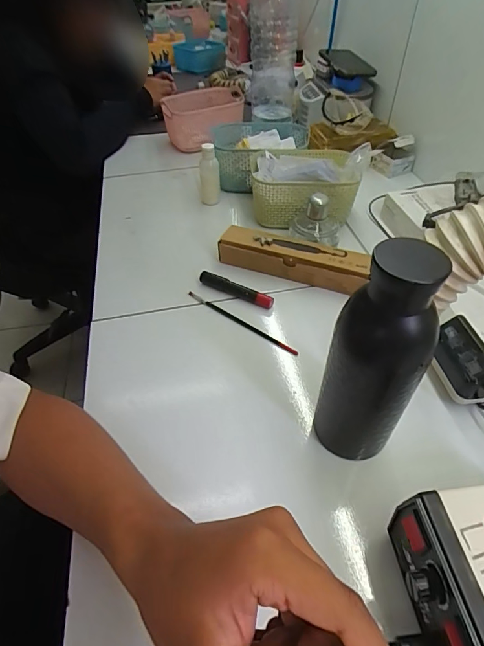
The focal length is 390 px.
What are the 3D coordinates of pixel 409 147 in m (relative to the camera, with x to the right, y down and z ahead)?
(0.310, -0.324, 0.713)

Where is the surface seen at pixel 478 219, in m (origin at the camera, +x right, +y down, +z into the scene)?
(0.176, -0.077, 0.288)

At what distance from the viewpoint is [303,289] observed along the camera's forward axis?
0.52 metres

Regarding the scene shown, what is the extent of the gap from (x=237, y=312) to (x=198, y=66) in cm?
97.6

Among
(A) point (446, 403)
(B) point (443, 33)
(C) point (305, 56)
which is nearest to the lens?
(A) point (446, 403)

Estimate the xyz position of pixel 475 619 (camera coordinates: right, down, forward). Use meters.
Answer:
(0.130, 0.164, 0.214)

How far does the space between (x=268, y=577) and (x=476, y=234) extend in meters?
0.27

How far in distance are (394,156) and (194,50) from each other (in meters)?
0.71

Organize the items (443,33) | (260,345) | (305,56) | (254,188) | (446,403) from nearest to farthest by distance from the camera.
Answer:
(446,403), (260,345), (254,188), (443,33), (305,56)

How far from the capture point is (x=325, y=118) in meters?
0.76

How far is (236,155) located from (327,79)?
0.35 metres

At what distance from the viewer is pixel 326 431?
35.6 centimetres

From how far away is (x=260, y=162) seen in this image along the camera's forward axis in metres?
0.62

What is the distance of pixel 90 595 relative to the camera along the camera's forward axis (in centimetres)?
28.9

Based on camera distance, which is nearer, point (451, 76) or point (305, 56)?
point (451, 76)

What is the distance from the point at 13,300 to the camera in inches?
57.88

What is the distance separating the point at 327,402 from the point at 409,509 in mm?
98

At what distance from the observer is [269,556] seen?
0.565 feet

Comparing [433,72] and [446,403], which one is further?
[433,72]

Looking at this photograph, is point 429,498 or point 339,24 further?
point 339,24

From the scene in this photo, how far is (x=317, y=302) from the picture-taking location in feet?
1.67

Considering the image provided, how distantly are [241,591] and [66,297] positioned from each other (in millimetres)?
1385

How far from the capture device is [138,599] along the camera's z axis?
20.2 centimetres
